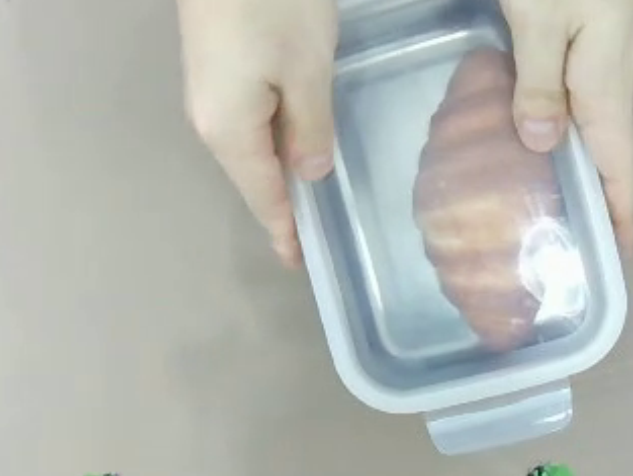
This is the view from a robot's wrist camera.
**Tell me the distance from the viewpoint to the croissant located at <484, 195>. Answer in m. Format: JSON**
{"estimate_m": 0.325}

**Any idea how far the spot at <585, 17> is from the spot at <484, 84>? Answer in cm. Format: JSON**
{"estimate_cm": 8.0}

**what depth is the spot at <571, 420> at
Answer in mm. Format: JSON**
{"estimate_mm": 364}

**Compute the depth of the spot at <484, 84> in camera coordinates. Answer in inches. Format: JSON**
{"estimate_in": 13.2}

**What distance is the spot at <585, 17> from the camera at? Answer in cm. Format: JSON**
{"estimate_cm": 26.0}

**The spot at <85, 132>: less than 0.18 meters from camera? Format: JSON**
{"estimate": false}

